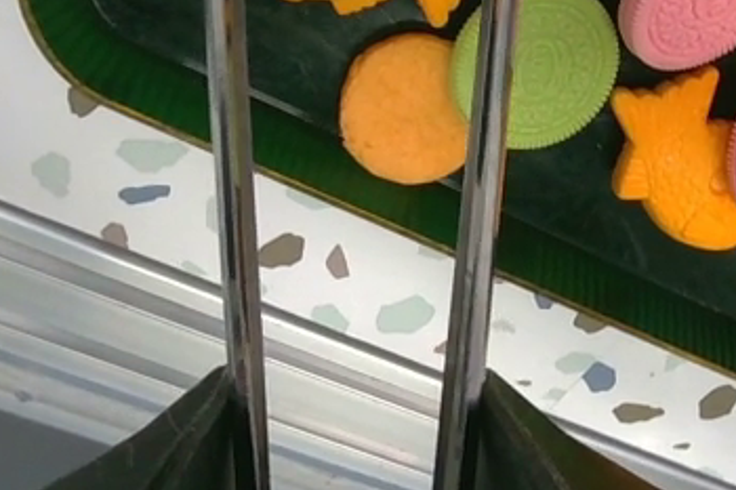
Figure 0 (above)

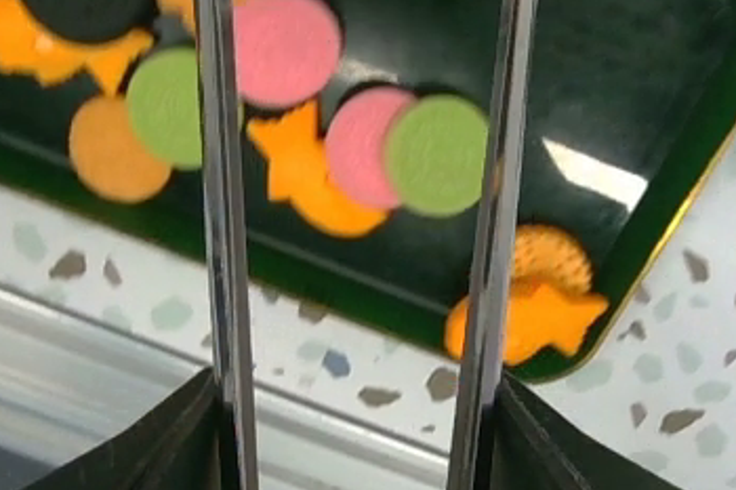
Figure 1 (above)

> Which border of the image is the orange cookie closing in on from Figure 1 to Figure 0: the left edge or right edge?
right edge
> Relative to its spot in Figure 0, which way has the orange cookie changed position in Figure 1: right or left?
left
